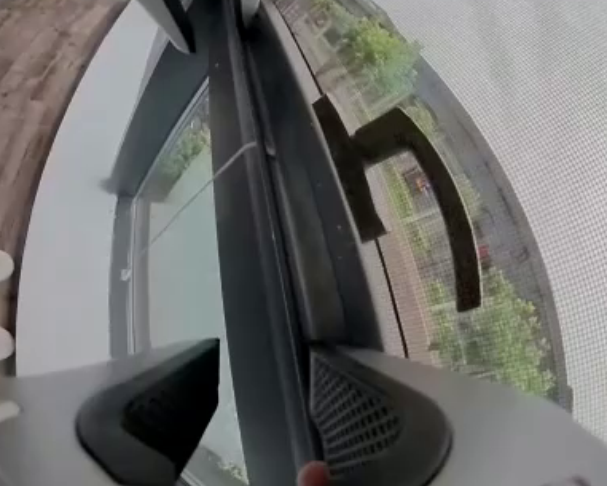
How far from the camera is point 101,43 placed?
0.852 meters

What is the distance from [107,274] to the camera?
0.708 m

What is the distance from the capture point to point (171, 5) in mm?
133

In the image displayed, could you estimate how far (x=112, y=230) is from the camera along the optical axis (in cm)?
75.7

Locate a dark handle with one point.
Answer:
(450,196)

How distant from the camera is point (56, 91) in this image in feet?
2.309
